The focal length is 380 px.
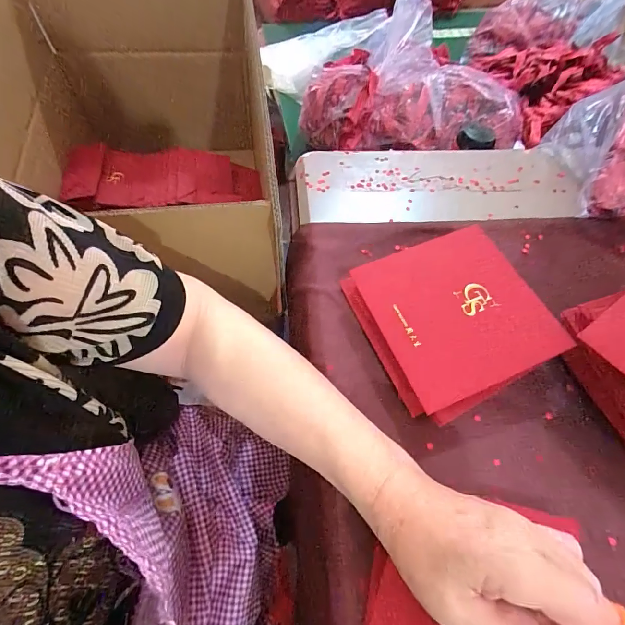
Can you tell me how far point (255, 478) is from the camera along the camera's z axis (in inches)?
18.02

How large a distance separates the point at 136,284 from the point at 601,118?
54.5cm

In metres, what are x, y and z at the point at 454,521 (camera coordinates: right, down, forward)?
(0.078, 0.114, 0.205)

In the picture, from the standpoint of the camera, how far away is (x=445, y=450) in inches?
11.81

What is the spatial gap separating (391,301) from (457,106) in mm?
513

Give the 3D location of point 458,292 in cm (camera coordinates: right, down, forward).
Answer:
(12.8, -1.7, 32.9)

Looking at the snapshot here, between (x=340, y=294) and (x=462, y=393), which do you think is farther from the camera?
(x=340, y=294)

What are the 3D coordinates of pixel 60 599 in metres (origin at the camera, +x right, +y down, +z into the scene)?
(-0.149, 0.170, 0.222)

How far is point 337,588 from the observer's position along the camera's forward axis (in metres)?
0.518

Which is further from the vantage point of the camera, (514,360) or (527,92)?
(527,92)

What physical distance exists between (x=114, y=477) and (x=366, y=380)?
0.672 ft

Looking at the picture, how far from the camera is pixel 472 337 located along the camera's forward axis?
1.024 ft

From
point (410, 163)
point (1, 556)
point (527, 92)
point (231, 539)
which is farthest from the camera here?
point (527, 92)

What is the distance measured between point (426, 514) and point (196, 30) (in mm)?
1038

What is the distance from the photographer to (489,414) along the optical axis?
1.034 ft

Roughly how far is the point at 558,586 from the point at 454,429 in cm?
13.7

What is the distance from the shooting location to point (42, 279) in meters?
0.197

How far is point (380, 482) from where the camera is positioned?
0.773ft

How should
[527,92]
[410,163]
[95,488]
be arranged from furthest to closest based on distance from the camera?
[527,92]
[410,163]
[95,488]

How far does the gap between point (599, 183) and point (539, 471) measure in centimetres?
31.9

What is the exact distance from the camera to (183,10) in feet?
2.677

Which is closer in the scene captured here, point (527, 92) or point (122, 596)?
point (122, 596)

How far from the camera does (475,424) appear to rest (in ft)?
1.018
